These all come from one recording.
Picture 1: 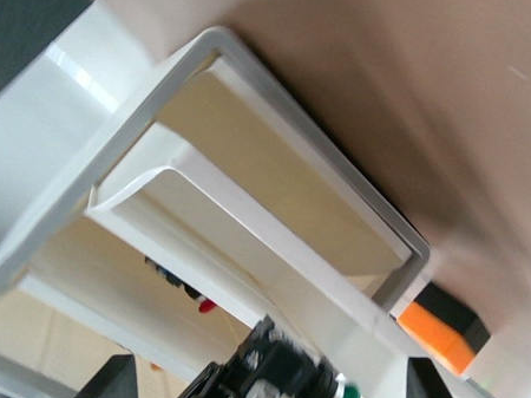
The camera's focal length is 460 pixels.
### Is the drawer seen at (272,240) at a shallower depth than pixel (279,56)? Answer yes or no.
yes

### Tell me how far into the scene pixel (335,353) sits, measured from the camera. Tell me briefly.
Around 26.2 centimetres.

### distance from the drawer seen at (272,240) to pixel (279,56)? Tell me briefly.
Approximately 13.7 centimetres.

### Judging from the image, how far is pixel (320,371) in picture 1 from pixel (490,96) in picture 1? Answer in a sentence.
It's about 15.7 centimetres.

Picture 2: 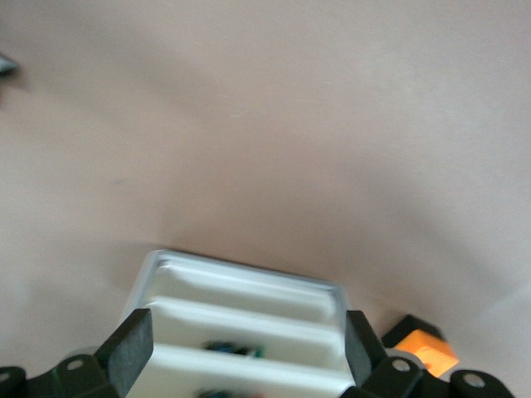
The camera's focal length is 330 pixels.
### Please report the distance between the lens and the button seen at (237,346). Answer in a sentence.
I'd say 43.2 centimetres.

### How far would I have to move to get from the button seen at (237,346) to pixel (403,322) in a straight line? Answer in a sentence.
That's roughly 28.6 centimetres.

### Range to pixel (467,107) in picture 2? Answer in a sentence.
Its depth is about 37.0 centimetres.

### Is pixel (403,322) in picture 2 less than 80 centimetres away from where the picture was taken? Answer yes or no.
yes

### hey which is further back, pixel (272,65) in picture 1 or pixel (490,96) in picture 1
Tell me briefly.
pixel (272,65) in picture 1

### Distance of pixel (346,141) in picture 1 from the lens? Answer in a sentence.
I'd say 34.9 centimetres.

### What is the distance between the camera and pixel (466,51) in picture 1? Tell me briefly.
Roughly 15.7 centimetres.

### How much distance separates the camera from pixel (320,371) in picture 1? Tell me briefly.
About 23.6 centimetres.

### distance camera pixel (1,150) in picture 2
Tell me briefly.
Close to 40.4 centimetres.

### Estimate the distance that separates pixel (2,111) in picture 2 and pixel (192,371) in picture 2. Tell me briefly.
Roughly 36.6 centimetres in a straight line.

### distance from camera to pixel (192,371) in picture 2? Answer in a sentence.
I'd say 35.2 centimetres.

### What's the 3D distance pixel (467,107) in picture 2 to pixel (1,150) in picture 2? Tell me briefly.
About 55.7 centimetres apart.

